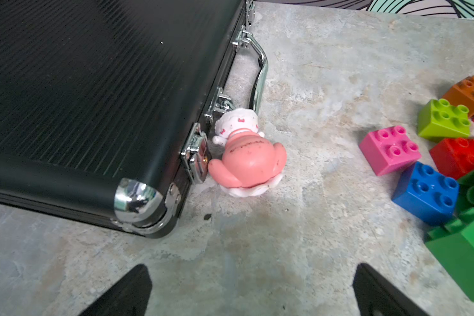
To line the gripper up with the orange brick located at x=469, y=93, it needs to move 22 cm right.
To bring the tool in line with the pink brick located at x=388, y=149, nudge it right.
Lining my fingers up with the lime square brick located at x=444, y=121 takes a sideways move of 18 cm right.
